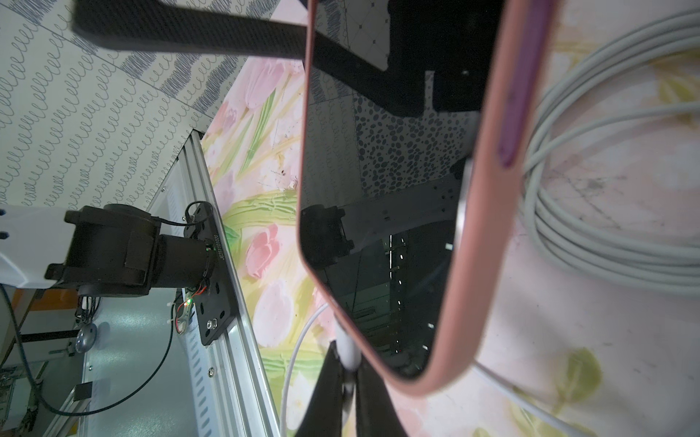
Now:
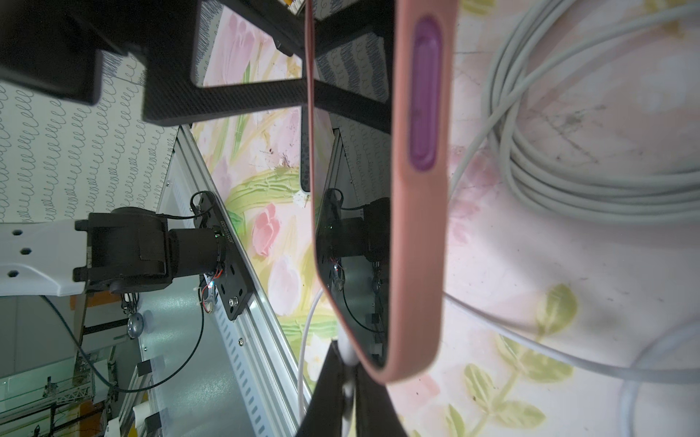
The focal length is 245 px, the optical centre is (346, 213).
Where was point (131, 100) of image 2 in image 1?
[148, 103]
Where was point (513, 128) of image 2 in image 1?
[537, 185]
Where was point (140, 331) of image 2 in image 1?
[90, 345]
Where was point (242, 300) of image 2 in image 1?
[222, 323]
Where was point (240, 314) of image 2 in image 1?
[216, 339]
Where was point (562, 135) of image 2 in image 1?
[583, 197]
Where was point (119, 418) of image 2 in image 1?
out of view
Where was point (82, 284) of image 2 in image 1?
[52, 282]
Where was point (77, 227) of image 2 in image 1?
[66, 218]
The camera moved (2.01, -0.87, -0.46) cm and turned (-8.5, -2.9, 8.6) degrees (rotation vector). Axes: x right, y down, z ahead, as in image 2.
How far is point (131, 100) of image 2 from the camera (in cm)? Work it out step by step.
Match in image 1: (148, 103)
Lens distortion: small, but non-square pixels can throw off triangulation
Depth ≈ 45.4 cm
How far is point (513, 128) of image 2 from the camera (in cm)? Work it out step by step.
Match in image 1: (537, 185)
Lens distortion: small
With the camera's turn undone = (537, 185) rotated by (8.5, 2.9, -8.6) degrees = (556, 113)
Parallax in x = 556 − 513 = 43 px
Pixels from centre = 556 − 346 = 210 px
Depth = (focal length × move right − pixels from centre × move ahead) / parallax = (245 × 2.01 − 210 × (-0.46)) / 43 = (492.45 − (-96.6)) / 43 = 589.05 / 43 = 13.7 cm
